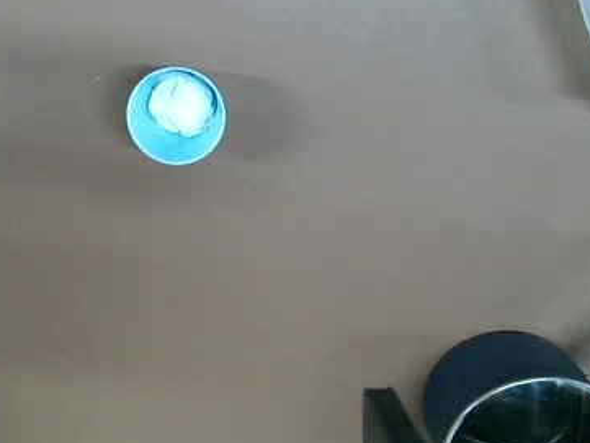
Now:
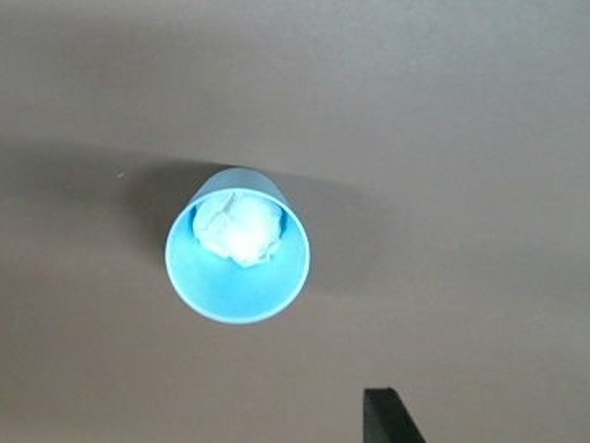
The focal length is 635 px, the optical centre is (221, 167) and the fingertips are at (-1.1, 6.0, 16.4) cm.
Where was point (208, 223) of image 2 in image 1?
[160, 104]
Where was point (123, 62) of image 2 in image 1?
out of view
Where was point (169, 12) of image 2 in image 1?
out of view
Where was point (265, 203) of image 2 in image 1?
[200, 86]
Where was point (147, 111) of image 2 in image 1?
[115, 28]
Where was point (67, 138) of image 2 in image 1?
[58, 51]
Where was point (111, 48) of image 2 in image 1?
out of view
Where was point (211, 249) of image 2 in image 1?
[164, 126]
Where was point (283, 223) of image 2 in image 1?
[214, 103]
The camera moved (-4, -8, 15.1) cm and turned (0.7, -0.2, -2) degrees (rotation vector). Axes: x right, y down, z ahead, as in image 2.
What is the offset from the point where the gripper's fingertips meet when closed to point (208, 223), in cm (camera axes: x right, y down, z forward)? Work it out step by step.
Match in image 1: (160, 104)
Lens distortion: small
Corrected for the turn = (160, 104) rotated by (-0.7, 0.2, 2) degrees = (164, 110)
Shift in y = 110 - 223 = -113 px
Pixels from centre = 110 - 167 = -57 px
Depth = (focal length × move down - pixels from centre × move ahead) / shift = (635 × (-8) - (-57) × 15.1) / (-113) = (-5080 - (-860.7)) / (-113) = -4219.3 / (-113) = 37.3 cm
Right of the camera = (x - centre x) × depth / focal length = (208 - 221) × 37.3 / 635 = -0.8 cm
Down from the camera = (y - centre y) × depth / focal length = (223 - 167) × 37.3 / 635 = 3.3 cm
Offset = (right, down, depth) - fingertips = (-0.8, 3.3, 37.3) - (-1.1, 6.0, 16.4) = (0.3, -2.7, 20.9) cm
Would closing now pinch that exact spot? no
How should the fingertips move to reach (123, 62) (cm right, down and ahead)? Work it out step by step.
Match in image 1: out of view, so can't triangulate
Depth by eye ≈ 39.0 cm
Right of the camera = (x - centre x) × depth / focal length = (123 - 221) × 39.0 / 635 = -6.0 cm
Down from the camera = (y - centre y) × depth / focal length = (62 - 167) × 39.0 / 635 = -6.4 cm
Offset = (right, down, depth) - fingertips = (-6.0, -6.4, 39.0) - (-1.1, 6.0, 16.4) = (-4.9, -12.4, 22.6) cm
Would closing now pinch that exact spot? no
